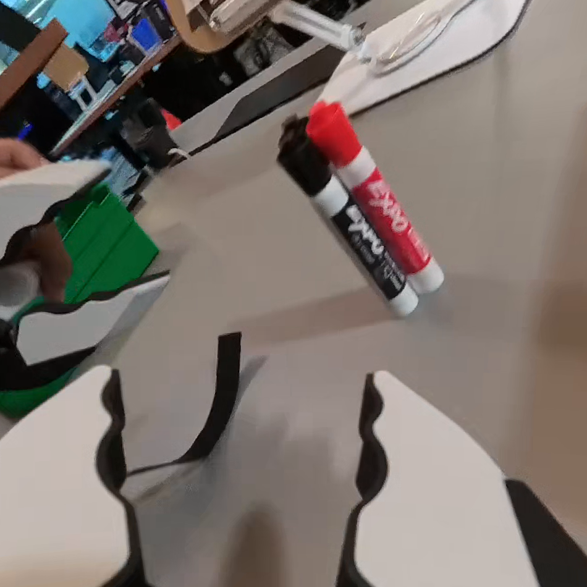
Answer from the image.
<question>From the camera's viewpoint, is pixel (x=287, y=256) closer in than pixel (x=20, y=83)? (yes/no)</question>
<answer>Yes</answer>
<question>From the camera's viewpoint, is pixel (x=116, y=84) closer in than pixel (x=500, y=199)? (yes/no)</question>
<answer>No</answer>
<question>From the camera's viewpoint, is pixel (x=435, y=445) closer in than pixel (x=184, y=160)? (yes/no)</question>
<answer>Yes</answer>
<question>Checking: how far is pixel (x=476, y=134) from my camera right now? Reply in plain English.</question>
<answer>Close to 0.391 metres.</answer>
